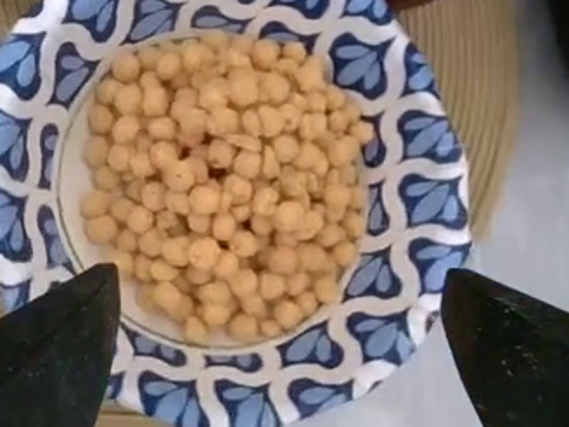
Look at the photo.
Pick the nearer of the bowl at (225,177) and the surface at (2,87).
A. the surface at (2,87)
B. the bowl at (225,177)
A. the surface at (2,87)
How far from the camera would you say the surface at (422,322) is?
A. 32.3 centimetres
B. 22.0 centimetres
B. 22.0 centimetres
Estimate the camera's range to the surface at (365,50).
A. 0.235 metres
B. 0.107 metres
A. 0.235 metres
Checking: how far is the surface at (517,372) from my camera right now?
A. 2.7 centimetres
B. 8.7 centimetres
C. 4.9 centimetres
B. 8.7 centimetres
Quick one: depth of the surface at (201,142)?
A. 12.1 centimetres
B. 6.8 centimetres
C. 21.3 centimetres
C. 21.3 centimetres
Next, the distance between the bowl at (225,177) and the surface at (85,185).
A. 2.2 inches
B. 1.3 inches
A. 2.2 inches
